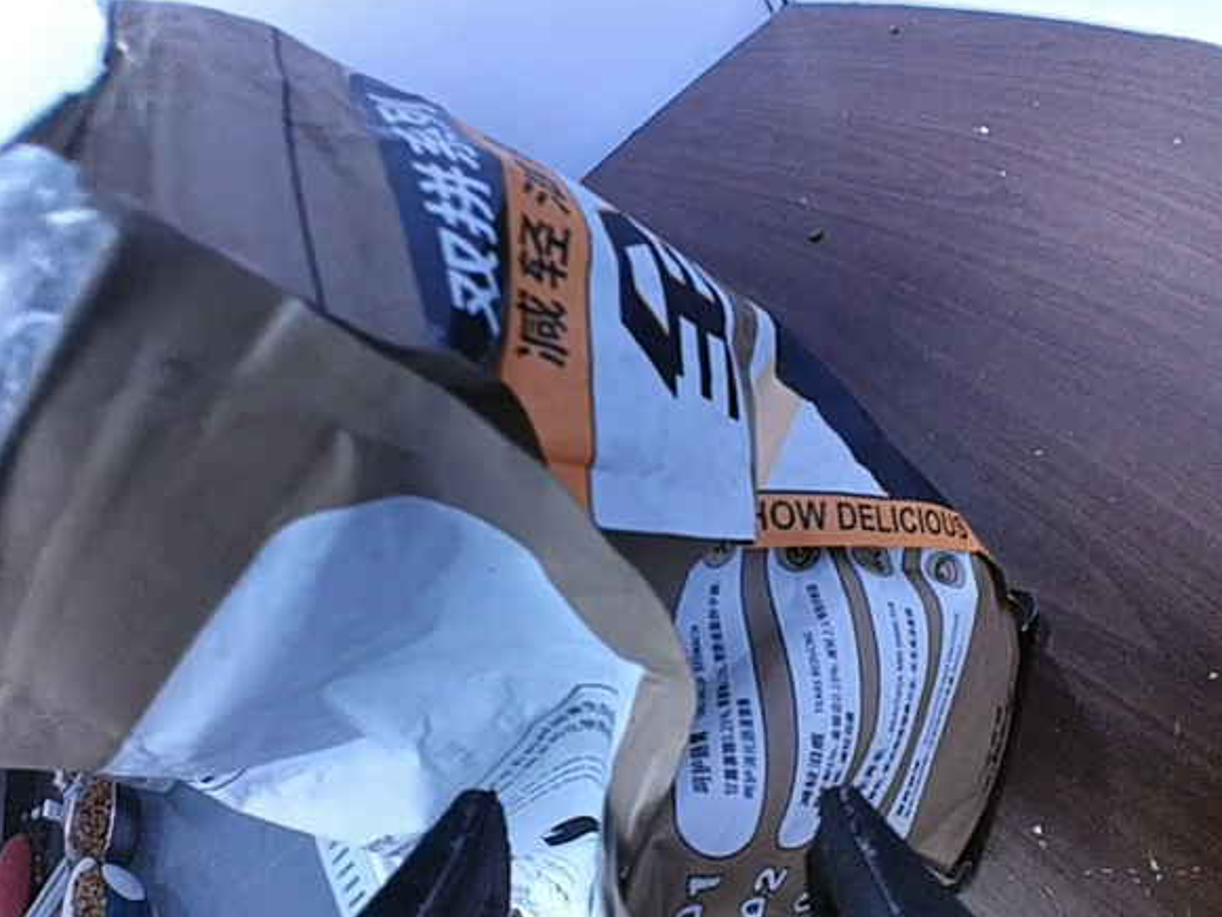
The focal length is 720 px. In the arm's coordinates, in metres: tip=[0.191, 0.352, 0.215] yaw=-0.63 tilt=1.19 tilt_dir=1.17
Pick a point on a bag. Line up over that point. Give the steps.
Bag: at (838, 604)
Spot straight below the gripper: (915, 883)
Offset right in the picture ≈ 0.018 m, after correcting for the viewing angle (in raw pixels, the point is left of the landing spot)
Offset up in the picture ≈ 0.055 m
Picture right, in the arm's axes = (cos(yaw), sin(yaw)) = (cos(-0.63), sin(-0.63)) = (0.808, -0.589)
Picture up, in the arm's axes = (-sin(yaw), cos(yaw)) = (0.589, 0.808)
Move = offset right * picture right + offset up * picture up = 0.018 * (0.808, -0.589) + 0.055 * (0.589, 0.808) = (0.047, 0.034) m
Target = tip + move = (0.191, 0.352) + (0.047, 0.034) = (0.238, 0.386) m
Length of the move = sqrt(0.047^2 + 0.034^2) = 0.058 m
Lined up before moving (within 0.02 m)? 0.058 >= 0.02, so no
